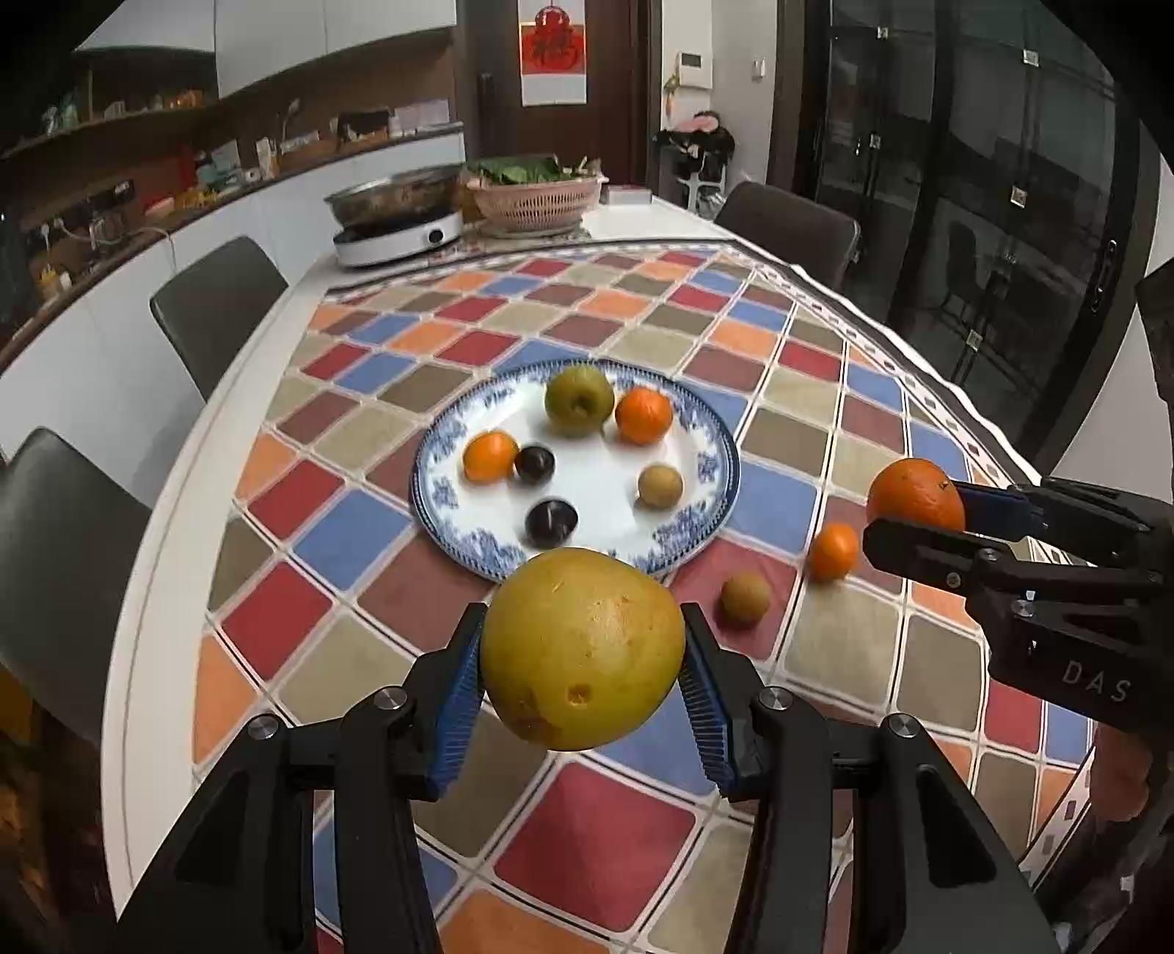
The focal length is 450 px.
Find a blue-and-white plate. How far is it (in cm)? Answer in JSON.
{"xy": [478, 525], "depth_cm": 26.0}
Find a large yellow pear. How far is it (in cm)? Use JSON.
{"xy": [580, 637], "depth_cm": 8.5}
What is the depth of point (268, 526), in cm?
26.9
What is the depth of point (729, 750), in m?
0.066
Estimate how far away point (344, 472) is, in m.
0.304
